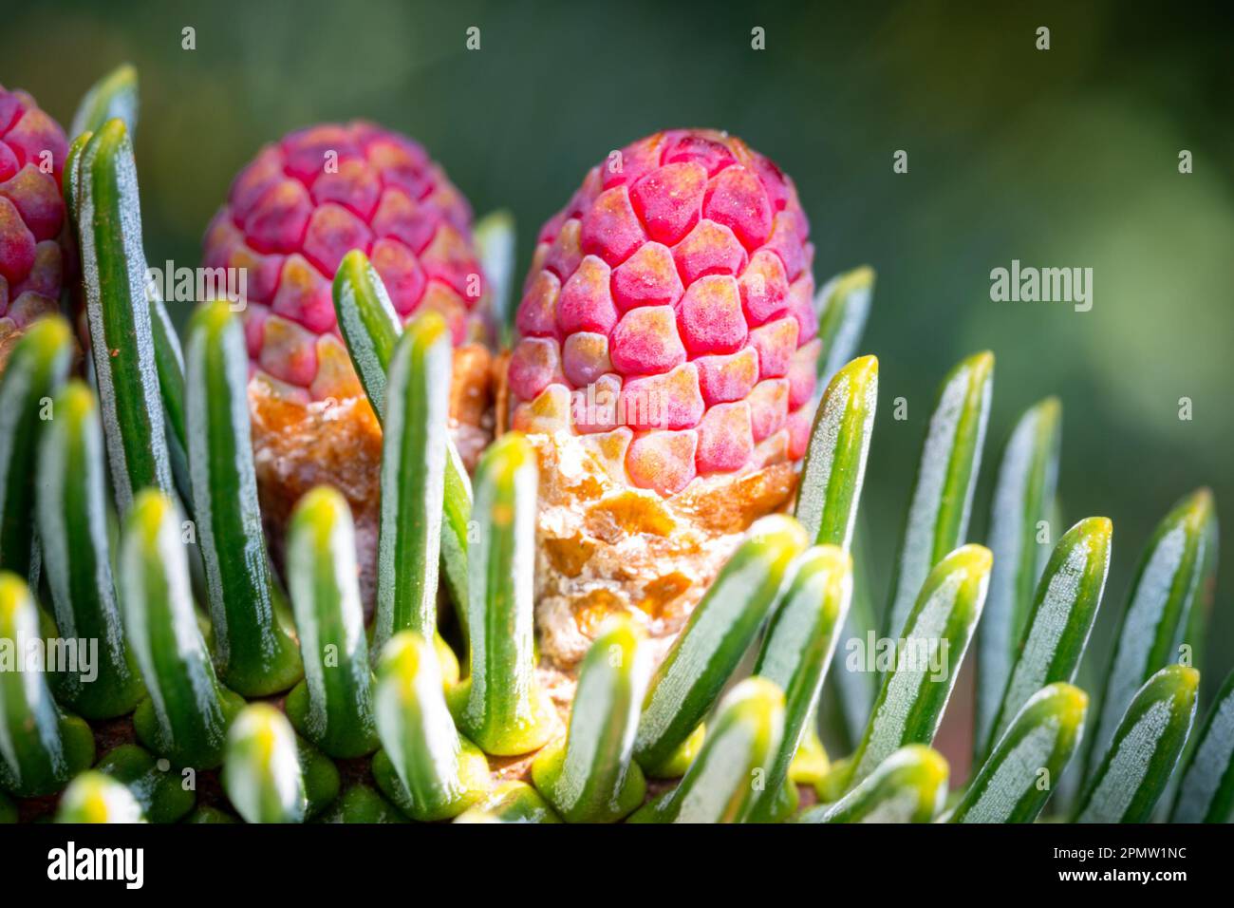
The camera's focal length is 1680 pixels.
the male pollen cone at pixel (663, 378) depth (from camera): 0.04 meters
